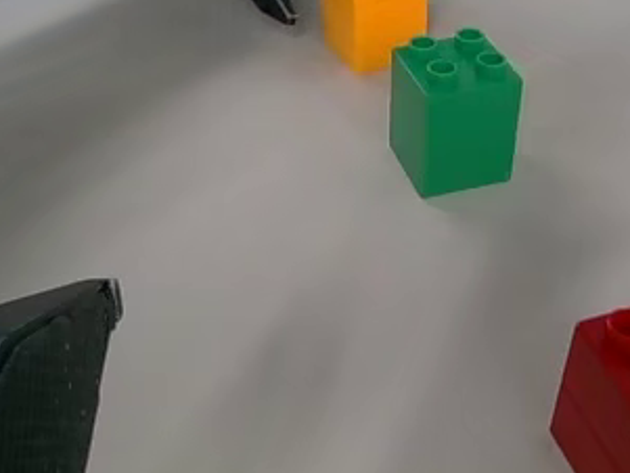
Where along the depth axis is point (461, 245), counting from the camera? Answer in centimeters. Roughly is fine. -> 25 cm
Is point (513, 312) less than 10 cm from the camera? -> no
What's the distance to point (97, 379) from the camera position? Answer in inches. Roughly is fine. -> 4 in
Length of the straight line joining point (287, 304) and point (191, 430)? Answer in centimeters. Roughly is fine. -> 5 cm
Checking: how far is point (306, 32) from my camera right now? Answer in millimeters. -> 349 mm
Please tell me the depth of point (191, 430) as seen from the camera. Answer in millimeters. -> 204 mm
